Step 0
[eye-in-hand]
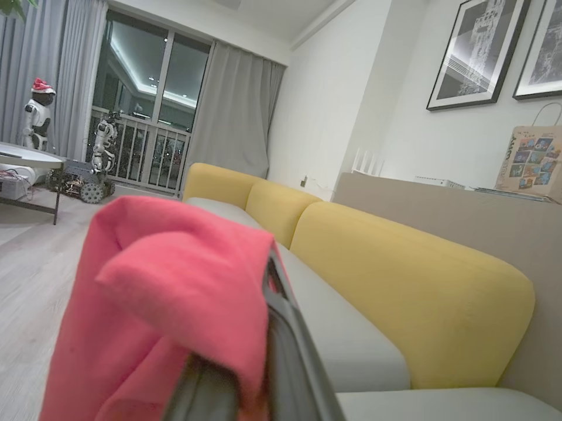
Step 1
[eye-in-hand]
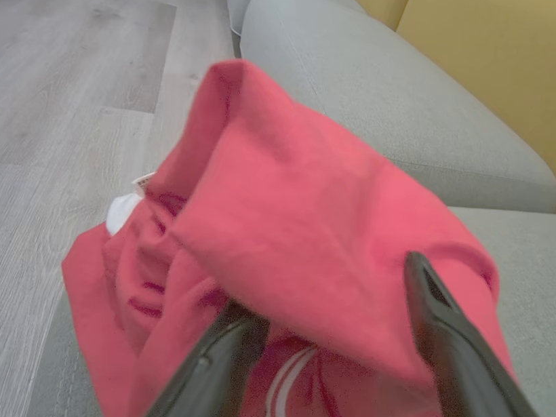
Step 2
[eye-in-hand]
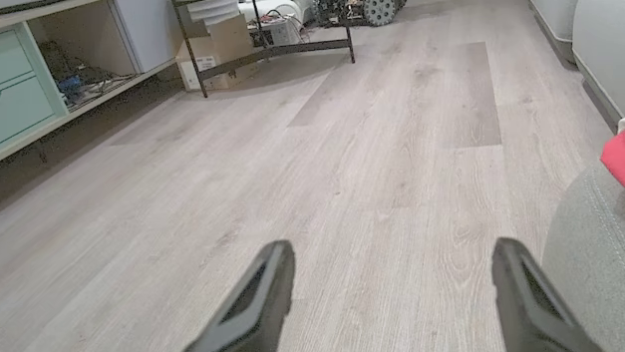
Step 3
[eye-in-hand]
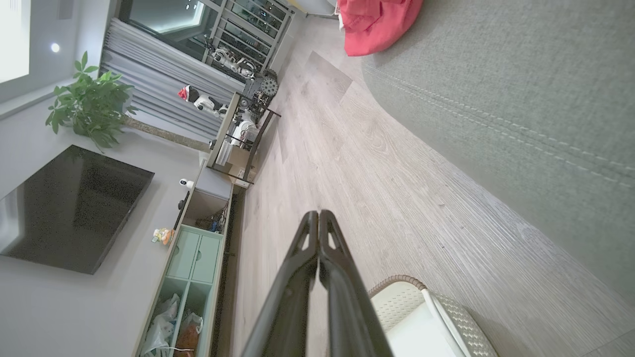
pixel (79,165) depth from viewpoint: 2.26 m
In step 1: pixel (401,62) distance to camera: 0.83 m
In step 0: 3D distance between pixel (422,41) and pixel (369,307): 1.98 m
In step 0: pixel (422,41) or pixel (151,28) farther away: pixel (151,28)
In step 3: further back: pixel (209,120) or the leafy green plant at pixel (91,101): pixel (209,120)
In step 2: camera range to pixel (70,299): 1.14 m
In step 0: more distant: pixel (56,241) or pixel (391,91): pixel (391,91)
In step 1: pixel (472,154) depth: 0.56 m
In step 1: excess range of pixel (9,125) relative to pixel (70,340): 0.67 m
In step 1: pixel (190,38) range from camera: 1.64 m
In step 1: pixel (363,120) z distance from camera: 0.54 m
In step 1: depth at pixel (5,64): 1.11 m
